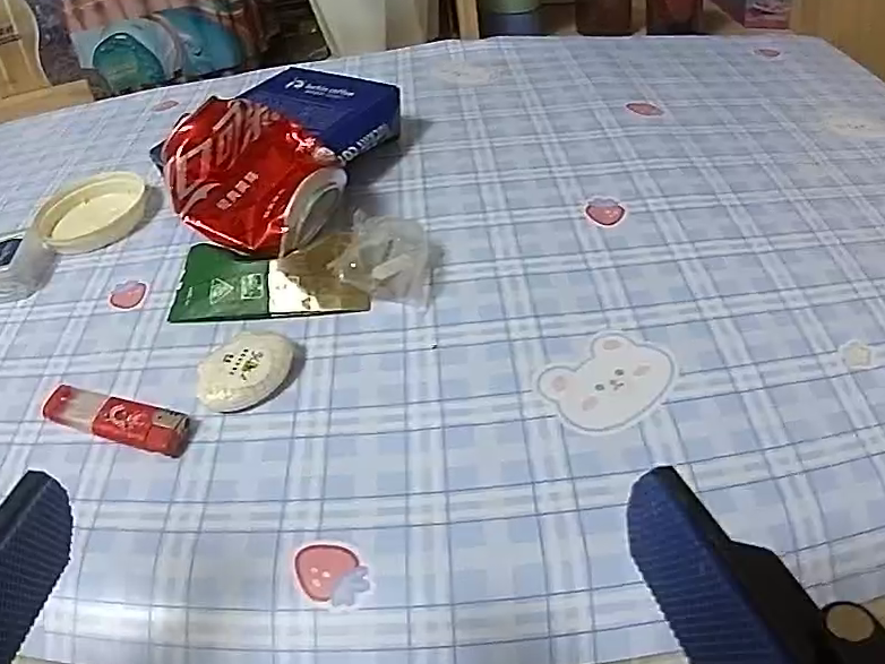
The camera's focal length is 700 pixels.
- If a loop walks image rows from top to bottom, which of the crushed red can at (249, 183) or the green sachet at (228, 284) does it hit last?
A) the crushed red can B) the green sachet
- B) the green sachet
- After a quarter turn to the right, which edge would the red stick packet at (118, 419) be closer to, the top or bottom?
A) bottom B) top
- B) top
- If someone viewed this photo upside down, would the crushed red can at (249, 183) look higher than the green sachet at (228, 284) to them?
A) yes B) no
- B) no
